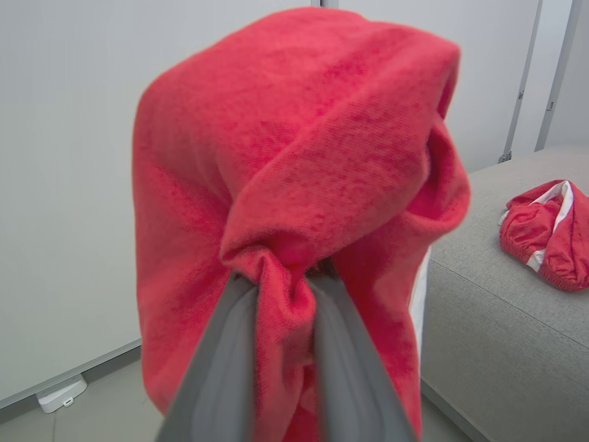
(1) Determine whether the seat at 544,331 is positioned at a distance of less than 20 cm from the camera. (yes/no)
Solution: no
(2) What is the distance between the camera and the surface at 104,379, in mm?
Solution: 702 mm, roughly.
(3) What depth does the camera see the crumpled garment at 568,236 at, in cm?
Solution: 39.9 cm, roughly.
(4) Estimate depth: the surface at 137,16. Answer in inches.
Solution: Its depth is about 19.1 in.
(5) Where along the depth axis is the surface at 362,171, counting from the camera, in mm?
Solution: Maybe 73 mm.
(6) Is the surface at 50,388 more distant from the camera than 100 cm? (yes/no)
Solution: no
